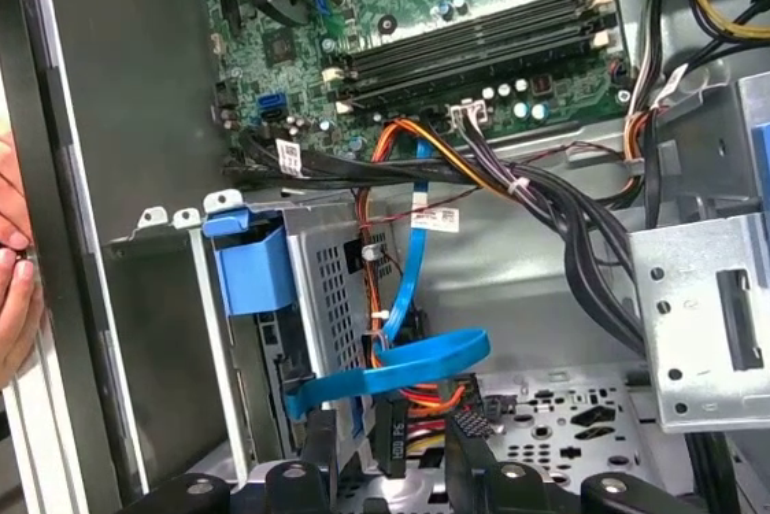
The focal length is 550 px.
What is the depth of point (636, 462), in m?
0.22
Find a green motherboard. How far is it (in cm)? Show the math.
Location: (439, 0)
Edges: (211, 24), (617, 24)
Apparent span = 617 - 211 = 406 px
True span: about 24.9 cm
Distance from the camera = focal length * true span / apparent span = 550 * 24.9 / 406 = 33.7 cm
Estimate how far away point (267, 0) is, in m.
0.28
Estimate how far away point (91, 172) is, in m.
0.22
